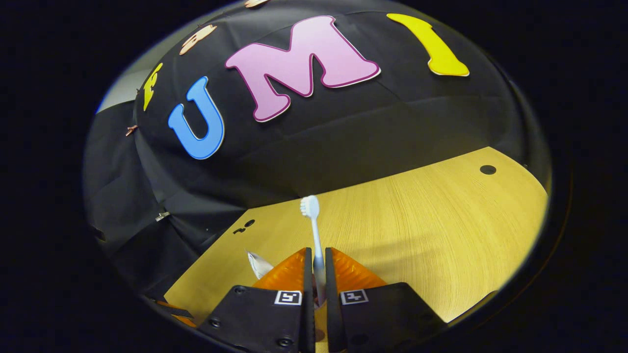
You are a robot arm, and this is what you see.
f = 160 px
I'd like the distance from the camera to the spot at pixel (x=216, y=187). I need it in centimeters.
The camera is 61.1 centimeters from the spot at pixel (x=216, y=187).

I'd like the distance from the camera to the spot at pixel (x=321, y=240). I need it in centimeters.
The camera is 30.7 centimeters from the spot at pixel (x=321, y=240).

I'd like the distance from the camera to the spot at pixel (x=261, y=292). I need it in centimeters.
The camera is 6.1 centimeters from the spot at pixel (x=261, y=292).

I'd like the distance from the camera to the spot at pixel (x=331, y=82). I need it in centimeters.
The camera is 30.2 centimeters from the spot at pixel (x=331, y=82).

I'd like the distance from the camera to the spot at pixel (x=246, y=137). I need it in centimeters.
The camera is 43.8 centimeters from the spot at pixel (x=246, y=137).

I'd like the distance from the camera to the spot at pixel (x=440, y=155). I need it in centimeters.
The camera is 34.3 centimeters from the spot at pixel (x=440, y=155).

